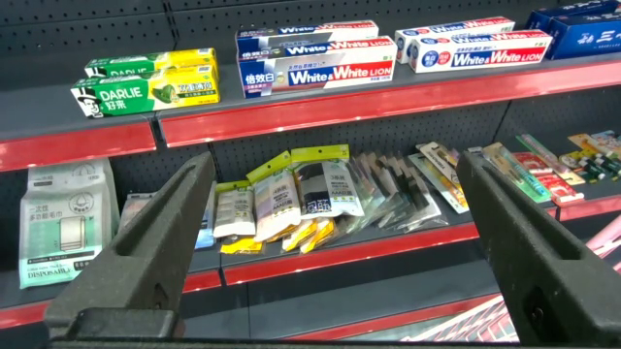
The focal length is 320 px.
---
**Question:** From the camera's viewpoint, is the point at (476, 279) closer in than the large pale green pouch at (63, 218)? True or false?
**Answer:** false

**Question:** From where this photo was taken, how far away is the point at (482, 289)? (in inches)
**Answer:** I'd estimate 41.5 in.

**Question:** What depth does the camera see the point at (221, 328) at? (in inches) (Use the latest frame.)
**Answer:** The camera is 40.8 in from the point at (221, 328).

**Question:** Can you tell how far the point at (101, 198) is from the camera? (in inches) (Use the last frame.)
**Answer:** Looks like 30.1 in.

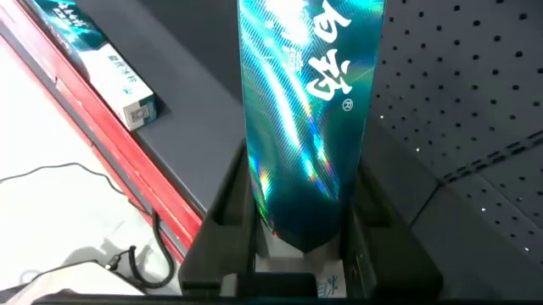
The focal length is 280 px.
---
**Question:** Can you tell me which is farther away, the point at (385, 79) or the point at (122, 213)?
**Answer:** The point at (122, 213) is farther.

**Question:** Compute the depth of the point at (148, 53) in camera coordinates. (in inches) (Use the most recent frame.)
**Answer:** 16.5 in or so.

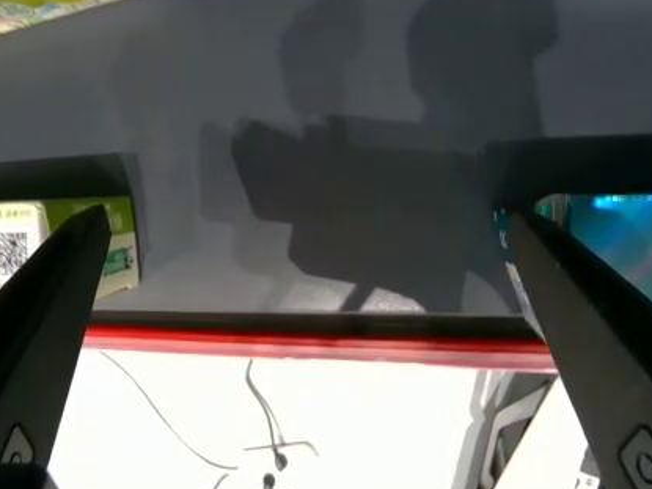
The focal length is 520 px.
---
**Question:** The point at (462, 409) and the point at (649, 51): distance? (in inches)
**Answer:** approx 38.6 in

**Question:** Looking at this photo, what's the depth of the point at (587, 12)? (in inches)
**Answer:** 6.1 in or so.

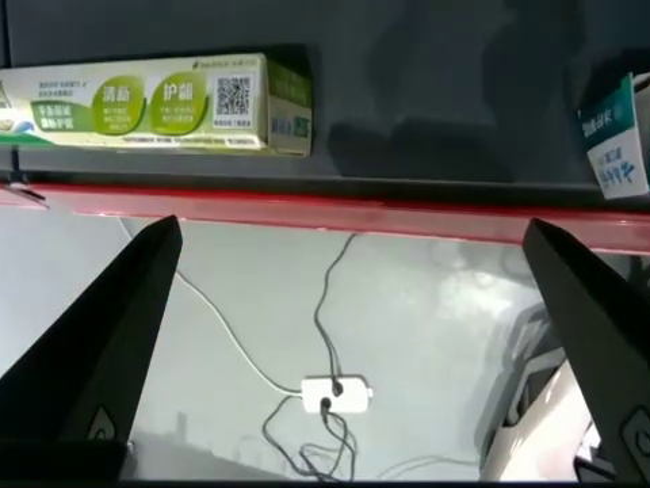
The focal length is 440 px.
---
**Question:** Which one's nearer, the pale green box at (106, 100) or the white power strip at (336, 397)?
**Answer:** The pale green box is nearer.

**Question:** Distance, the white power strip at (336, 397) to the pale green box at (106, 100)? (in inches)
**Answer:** About 43.8 in, straight-line.

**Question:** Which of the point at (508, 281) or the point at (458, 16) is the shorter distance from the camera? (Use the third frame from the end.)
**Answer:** The closer one is the point at (458, 16).

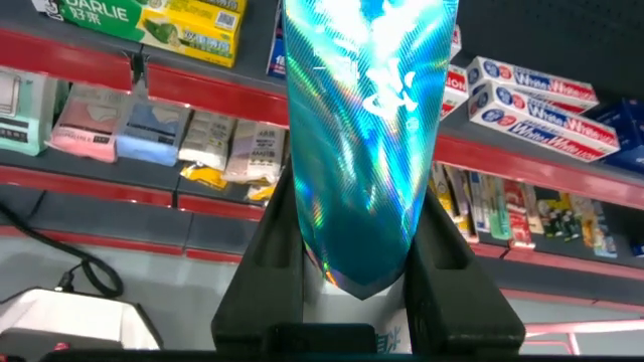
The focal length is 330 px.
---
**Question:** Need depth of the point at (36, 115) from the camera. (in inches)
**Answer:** About 25.1 in from the camera.

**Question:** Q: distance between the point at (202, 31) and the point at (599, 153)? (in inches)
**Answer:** Just about 21.6 in.

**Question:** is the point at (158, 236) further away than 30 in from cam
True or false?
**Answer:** true

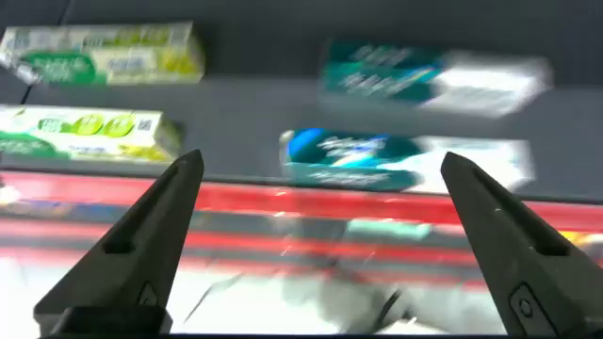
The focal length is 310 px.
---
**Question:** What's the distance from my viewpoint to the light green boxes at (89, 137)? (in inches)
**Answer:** It's roughly 11.6 in from the lens.

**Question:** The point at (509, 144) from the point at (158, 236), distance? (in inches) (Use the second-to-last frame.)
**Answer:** About 38.5 in.

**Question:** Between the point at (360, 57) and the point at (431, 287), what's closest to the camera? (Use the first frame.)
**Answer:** The point at (360, 57) is in front.

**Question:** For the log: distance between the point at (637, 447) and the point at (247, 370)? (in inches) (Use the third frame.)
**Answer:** About 42.8 in, straight-line.

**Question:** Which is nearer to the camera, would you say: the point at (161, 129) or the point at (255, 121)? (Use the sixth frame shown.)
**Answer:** It looks like the point at (161, 129) is nearer.

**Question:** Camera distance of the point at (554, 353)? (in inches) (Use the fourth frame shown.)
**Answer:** I'd estimate 32.9 in.

